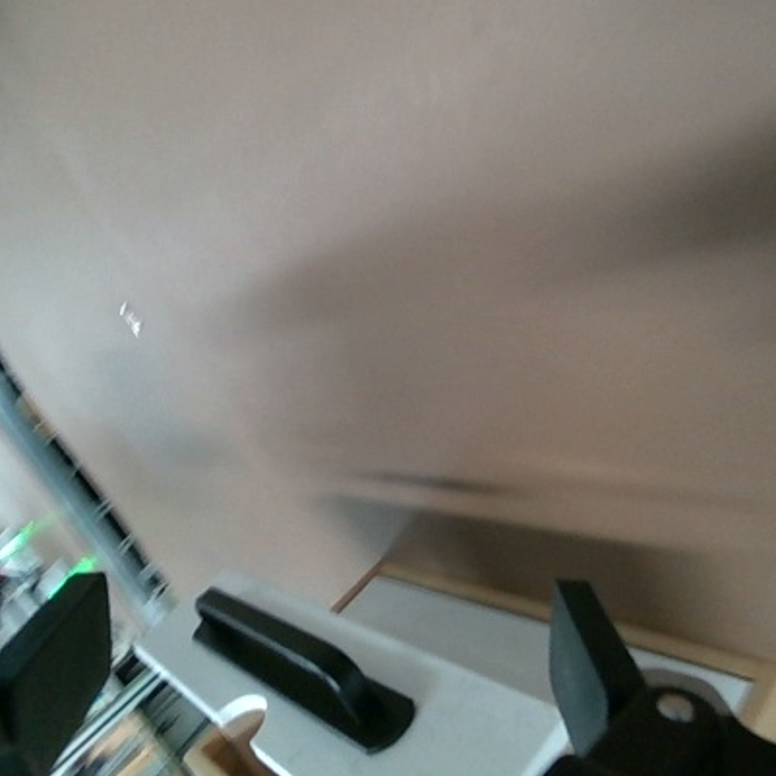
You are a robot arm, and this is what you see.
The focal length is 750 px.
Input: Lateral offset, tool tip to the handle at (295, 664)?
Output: left by 3cm
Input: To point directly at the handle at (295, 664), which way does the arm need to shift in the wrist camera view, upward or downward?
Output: down
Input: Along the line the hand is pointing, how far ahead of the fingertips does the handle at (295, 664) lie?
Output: roughly 20cm
